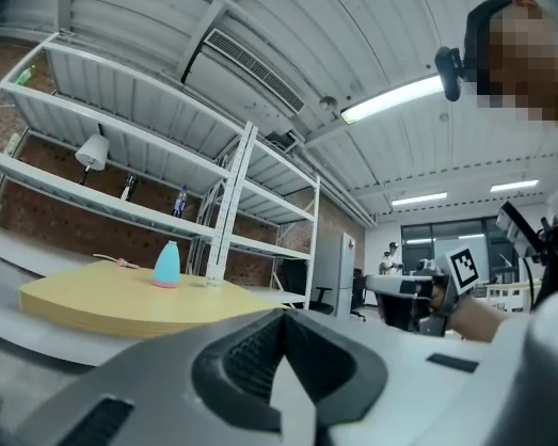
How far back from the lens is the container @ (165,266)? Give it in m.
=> ~0.431 metres
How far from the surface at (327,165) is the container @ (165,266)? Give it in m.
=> ~3.182 metres
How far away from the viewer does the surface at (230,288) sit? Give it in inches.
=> ~24.8 inches
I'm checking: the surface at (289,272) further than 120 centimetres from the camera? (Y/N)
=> Y
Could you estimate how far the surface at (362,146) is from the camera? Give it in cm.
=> ~237.7 centimetres
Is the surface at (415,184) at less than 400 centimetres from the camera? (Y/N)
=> Y
